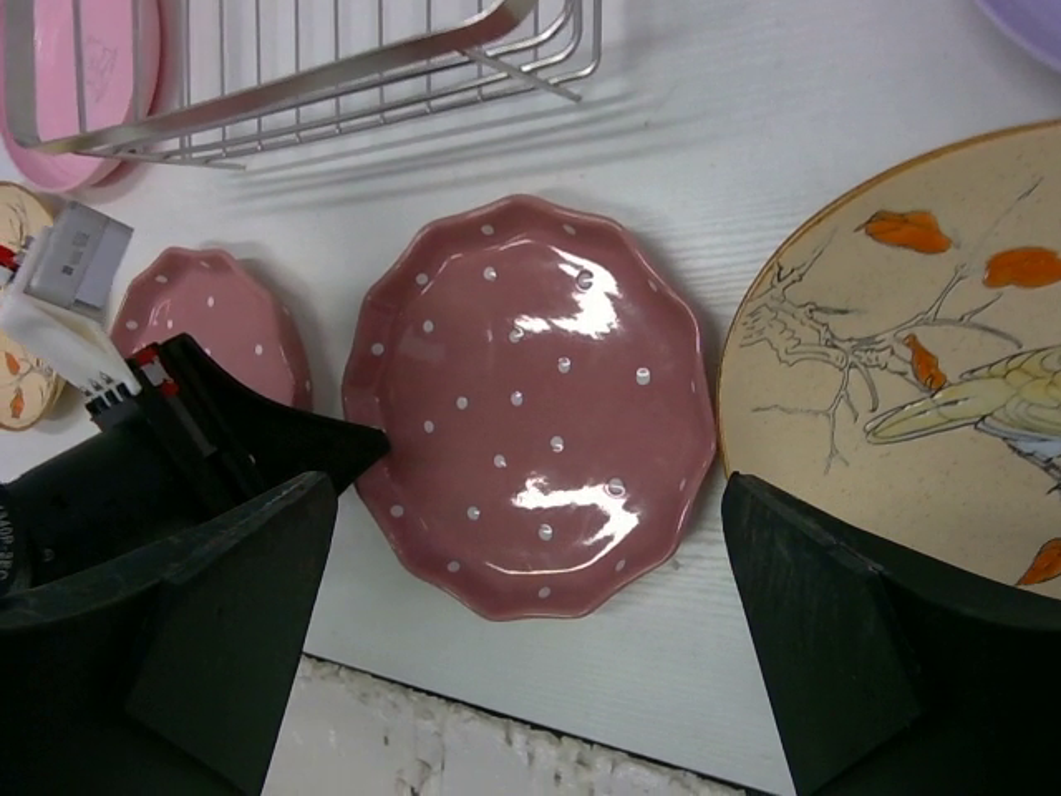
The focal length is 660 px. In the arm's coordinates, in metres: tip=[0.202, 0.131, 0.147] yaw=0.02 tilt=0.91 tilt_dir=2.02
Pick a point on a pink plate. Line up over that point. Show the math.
Pink plate: pixel (524, 364)
Where the gripper would land: (692, 428)
Offset right in the image ≈ -0.084 m
Offset up in the image ≈ 0.027 m
Image right, in the arm's axes = (cos(yaw), sin(yaw)) = (cos(0.02), sin(0.02)) = (1.000, 0.020)
Image up, in the arm's axes = (-sin(yaw), cos(yaw)) = (-0.020, 1.000)
Move = offset right × image right + offset up × image up = -0.084 × (1.000, 0.020) + 0.027 × (-0.020, 1.000) = (-0.085, 0.025) m
Target = tip + move = (0.202, 0.131) + (-0.085, 0.025) = (0.117, 0.156) m
Length of the move = √((-0.085)² + 0.025²) = 0.089 m
Lined up to begin with (within 0.02 m)? 0.089 ≥ 0.02, so no
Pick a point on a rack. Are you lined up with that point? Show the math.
Rack: pixel (277, 62)
Where the gripper would land: (692, 428)
Offset right in the image ≈ -0.253 m
Offset up in the image ≈ 0.210 m
Image right, in the arm's axes = (cos(yaw), sin(yaw)) = (cos(0.02), sin(0.02)) = (1.000, 0.020)
Image up, in the arm's axes = (-sin(yaw), cos(yaw)) = (-0.020, 1.000)
Move = offset right × image right + offset up × image up = -0.253 × (1.000, 0.020) + 0.210 × (-0.020, 1.000) = (-0.257, 0.205) m
Target = tip + move = (0.202, 0.131) + (-0.257, 0.205) = (-0.055, 0.336) m
Length of the move = √((-0.257)² + 0.205²) = 0.329 m
Lined up (within 0.02 m)? 0.329 ≥ 0.02, so no
